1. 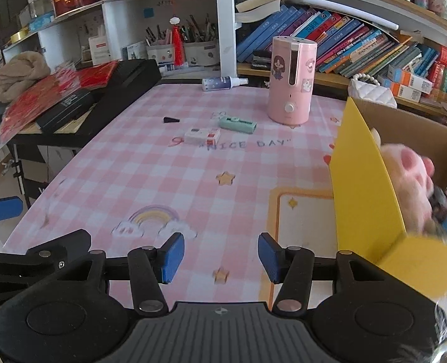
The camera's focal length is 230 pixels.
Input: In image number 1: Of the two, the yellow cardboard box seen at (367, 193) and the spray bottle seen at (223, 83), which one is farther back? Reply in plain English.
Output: The spray bottle, I'd say.
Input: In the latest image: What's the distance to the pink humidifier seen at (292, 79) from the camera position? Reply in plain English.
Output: The camera is 37.1 centimeters from the pink humidifier seen at (292, 79).
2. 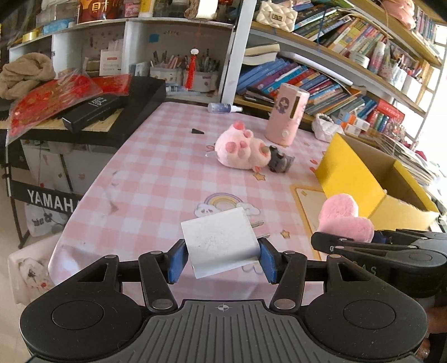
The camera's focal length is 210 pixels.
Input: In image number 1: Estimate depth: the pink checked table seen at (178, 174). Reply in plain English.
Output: The camera is 33.9 centimeters from the pink checked table seen at (178, 174).
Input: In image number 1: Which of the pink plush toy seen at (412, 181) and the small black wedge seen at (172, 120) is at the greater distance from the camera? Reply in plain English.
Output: I think the small black wedge.
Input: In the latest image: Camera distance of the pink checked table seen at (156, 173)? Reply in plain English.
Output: Depth: 36.0 centimeters.
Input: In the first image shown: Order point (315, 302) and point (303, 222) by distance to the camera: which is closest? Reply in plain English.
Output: Pretty sure it's point (315, 302).
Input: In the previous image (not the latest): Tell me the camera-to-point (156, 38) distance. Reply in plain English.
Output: Roughly 74.3 centimeters.
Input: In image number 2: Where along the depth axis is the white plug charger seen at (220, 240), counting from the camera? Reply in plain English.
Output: The white plug charger seen at (220, 240) sits about 13.7 centimeters away.
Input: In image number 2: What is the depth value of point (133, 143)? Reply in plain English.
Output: Close to 42.1 centimeters.
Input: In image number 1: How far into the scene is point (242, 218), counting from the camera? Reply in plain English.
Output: Estimated at 27.7 centimeters.
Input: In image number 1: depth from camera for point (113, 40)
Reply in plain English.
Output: It's 64.4 centimeters away.
